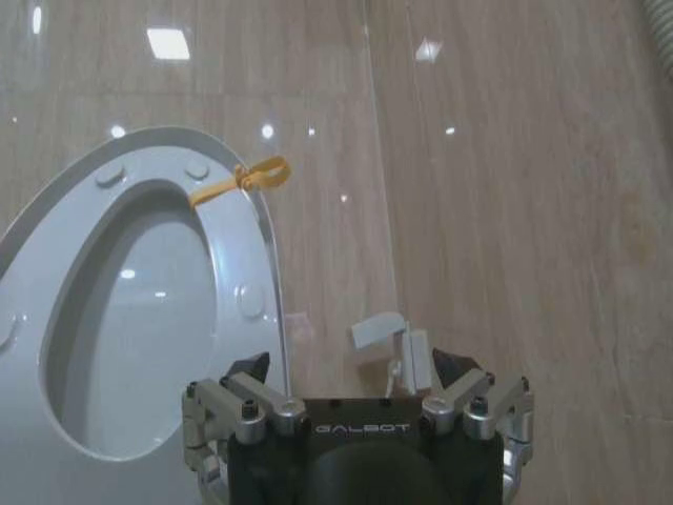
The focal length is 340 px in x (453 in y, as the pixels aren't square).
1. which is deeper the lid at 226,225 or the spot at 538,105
the lid at 226,225
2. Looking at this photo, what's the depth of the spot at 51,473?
~37.0 cm
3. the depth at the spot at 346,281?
~72.1 cm
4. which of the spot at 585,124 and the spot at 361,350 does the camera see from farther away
the spot at 361,350
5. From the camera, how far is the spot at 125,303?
~50.7 cm
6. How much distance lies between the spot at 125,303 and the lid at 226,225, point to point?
~17.9 cm
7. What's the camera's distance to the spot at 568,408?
~27.0 cm
